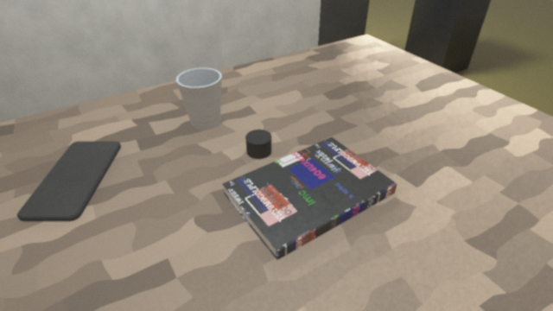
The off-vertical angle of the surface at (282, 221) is 90°.
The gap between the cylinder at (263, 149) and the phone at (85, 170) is 0.187 m.
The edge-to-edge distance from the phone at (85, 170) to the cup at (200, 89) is 0.109 m.
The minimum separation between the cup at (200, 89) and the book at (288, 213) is 0.139 m.
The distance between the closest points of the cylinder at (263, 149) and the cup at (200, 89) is 0.075 m.
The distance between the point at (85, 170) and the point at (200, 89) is 0.190 m.
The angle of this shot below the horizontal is 38°.
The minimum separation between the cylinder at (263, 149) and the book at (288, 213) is 0.030 m.
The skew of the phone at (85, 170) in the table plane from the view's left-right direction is 89°.
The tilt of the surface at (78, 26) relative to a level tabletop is 90°.
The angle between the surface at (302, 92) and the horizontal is 0°.
